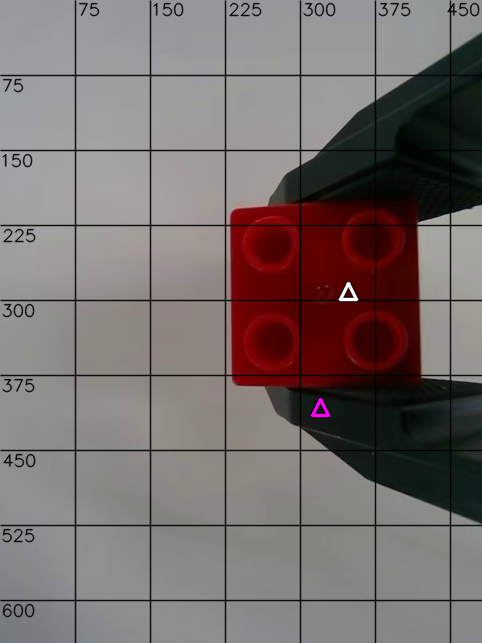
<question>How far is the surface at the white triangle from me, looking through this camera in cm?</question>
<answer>It's 6.8 centimeters away.</answer>
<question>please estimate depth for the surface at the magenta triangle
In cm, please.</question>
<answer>Its depth is about 6.8 centimeters.</answer>
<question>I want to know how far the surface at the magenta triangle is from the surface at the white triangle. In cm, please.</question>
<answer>Straight line: 2.0 centimeters.</answer>
